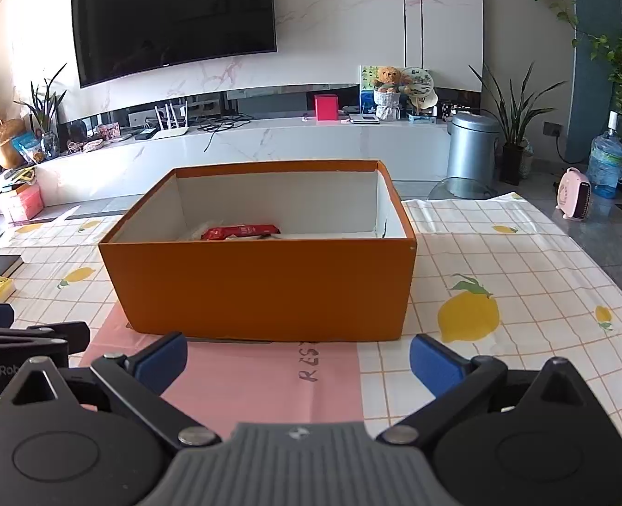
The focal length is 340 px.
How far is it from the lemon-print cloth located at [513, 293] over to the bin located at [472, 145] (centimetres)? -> 131.4 centimetres.
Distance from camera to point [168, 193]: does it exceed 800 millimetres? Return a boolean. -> False
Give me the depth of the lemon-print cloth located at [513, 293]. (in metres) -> 0.382 metres.
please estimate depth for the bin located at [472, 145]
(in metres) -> 1.460 metres.
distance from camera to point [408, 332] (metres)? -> 0.345 metres.
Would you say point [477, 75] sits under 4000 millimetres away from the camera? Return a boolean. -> True
